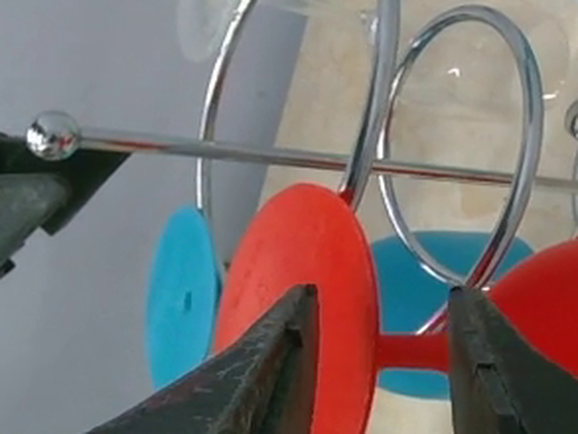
* **the spot at 397,141 camera range:** 0.613 metres
* **farther item, the spot at 494,214 vs the spot at 482,375:** the spot at 494,214
* **farthest of the spot at 561,121 and the spot at 60,395:** the spot at 60,395
* **depth at the spot at 498,356:** 0.097 metres
* **the spot at 555,324 z distance from camera:** 0.202 metres
